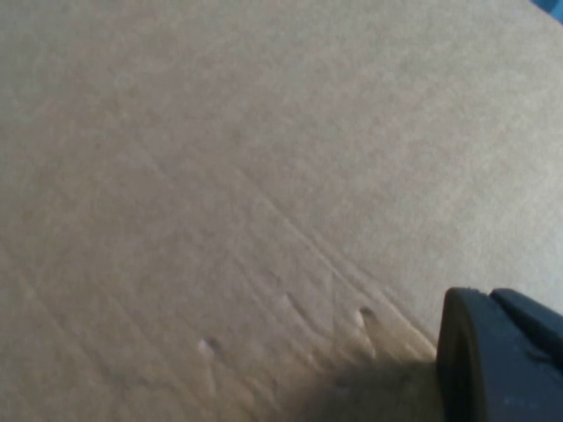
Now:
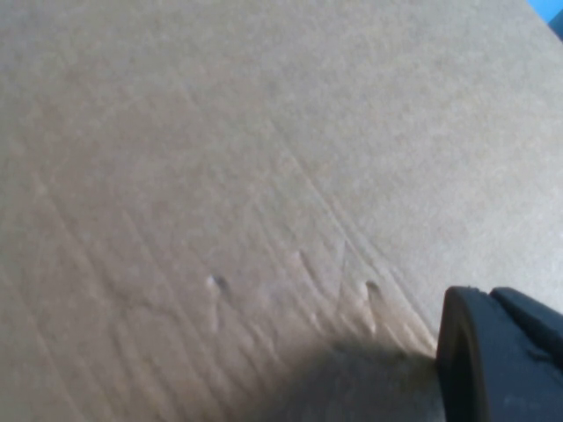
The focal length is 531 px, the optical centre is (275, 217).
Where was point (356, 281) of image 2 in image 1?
[349, 311]
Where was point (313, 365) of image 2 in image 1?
[317, 406]
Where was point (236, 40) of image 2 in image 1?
[194, 99]
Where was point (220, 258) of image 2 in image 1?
[208, 319]
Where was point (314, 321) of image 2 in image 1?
[311, 361]
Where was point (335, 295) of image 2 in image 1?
[329, 330]
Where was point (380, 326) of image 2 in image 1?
[380, 351]
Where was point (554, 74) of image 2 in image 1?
[531, 42]
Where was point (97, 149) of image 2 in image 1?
[76, 241]
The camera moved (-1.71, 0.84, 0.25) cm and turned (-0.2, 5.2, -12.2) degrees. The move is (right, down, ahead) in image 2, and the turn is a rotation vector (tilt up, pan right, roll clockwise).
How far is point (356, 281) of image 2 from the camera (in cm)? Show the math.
Match in image 1: (349, 311)
Lens distortion: small
Without the rotation = (349, 311) rotated by (0.2, -5.2, 12.2) degrees = (280, 317)
Parallax in x = 280 - 356 = -76 px
Pixels from centre = 280 - 275 = 5 px
Depth = (focal length × move right - pixels from centre × move ahead) / parallax = (531 × (-1.71) - 5 × 0.25) / (-76) = (-908.01 - 1.25) / (-76) = -909.26 / (-76) = 12.0 cm
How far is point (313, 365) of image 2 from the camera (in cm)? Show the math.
Match in image 1: (317, 406)
Lens distortion: small
Without the rotation = (317, 406) rotated by (0.2, -5.2, 12.2) degrees = (228, 403)
Parallax in x = 228 - 313 = -85 px
Pixels from centre = 228 - 275 = -47 px
Depth = (focal length × move right - pixels from centre × move ahead) / parallax = (531 × (-1.71) - (-47) × 0.25) / (-85) = (-908.01 - (-11.75)) / (-85) = -896.26 / (-85) = 10.5 cm
